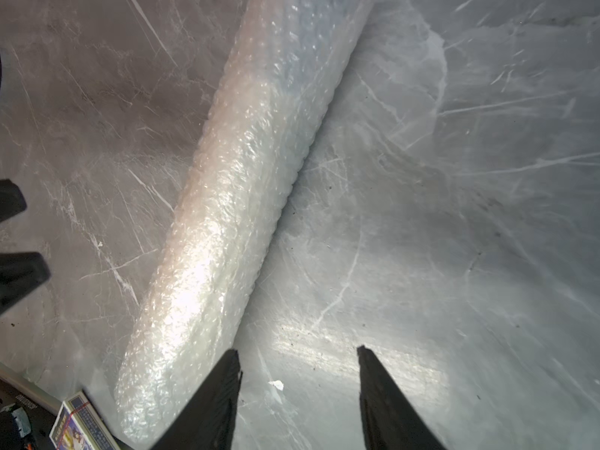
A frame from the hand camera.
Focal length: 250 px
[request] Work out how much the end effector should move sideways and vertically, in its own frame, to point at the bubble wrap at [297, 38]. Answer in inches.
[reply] Left 0.1 inches; up 4.4 inches
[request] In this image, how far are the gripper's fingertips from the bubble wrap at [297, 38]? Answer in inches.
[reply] Approx. 6.2 inches
